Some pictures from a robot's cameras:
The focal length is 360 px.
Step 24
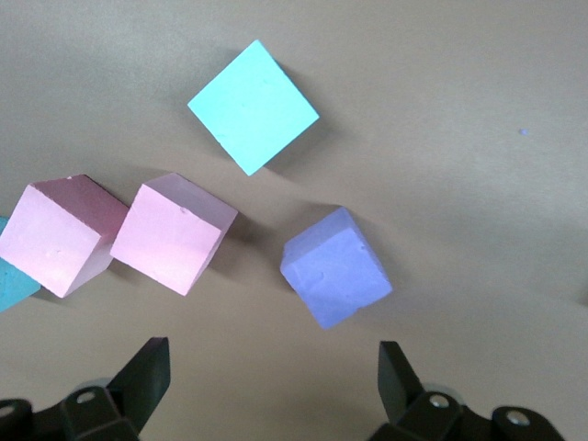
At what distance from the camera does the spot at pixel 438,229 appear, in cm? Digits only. 30.1
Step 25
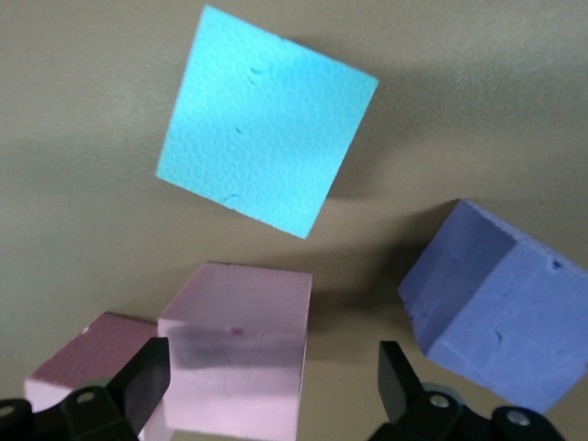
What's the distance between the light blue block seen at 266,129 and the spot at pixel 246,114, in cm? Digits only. 0.8
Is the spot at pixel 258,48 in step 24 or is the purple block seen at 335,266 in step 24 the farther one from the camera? purple block seen at 335,266 in step 24
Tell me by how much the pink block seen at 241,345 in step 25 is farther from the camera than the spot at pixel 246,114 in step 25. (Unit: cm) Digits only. 3.0
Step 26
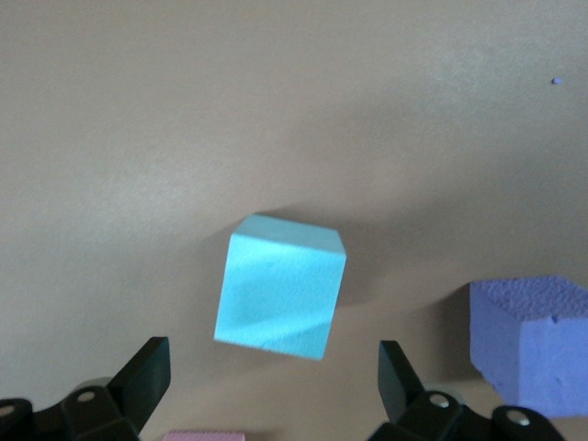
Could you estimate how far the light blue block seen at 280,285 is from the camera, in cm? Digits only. 18.3
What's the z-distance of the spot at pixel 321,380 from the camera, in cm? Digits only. 25.9
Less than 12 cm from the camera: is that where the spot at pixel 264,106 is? no
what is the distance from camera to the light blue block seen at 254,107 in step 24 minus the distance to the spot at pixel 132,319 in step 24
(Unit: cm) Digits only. -11.3
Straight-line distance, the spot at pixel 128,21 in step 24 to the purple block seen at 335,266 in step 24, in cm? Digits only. 23.9
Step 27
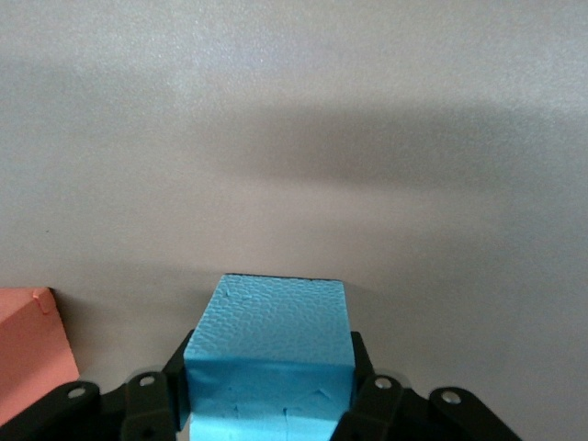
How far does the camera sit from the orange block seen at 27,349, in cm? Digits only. 16.7
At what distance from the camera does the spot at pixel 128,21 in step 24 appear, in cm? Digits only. 26.5
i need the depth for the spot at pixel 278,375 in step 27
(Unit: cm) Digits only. 12.4
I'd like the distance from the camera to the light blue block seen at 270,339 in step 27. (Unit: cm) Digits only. 13.3
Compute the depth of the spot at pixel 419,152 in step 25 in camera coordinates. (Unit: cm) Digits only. 17.5
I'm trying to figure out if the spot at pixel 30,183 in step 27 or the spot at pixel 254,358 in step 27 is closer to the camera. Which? spot at pixel 254,358 in step 27
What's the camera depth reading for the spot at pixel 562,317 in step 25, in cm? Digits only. 13.4
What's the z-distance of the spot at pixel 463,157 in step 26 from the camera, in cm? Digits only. 22.6
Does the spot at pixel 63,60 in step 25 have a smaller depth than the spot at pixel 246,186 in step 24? yes
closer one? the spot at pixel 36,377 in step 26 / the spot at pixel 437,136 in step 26 spot at pixel 437,136 in step 26
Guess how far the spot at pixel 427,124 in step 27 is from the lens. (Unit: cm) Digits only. 14.7
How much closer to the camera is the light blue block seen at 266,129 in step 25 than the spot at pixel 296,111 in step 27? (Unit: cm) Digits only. 2.9
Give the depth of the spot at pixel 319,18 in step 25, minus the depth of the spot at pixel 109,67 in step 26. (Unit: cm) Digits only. -6.3
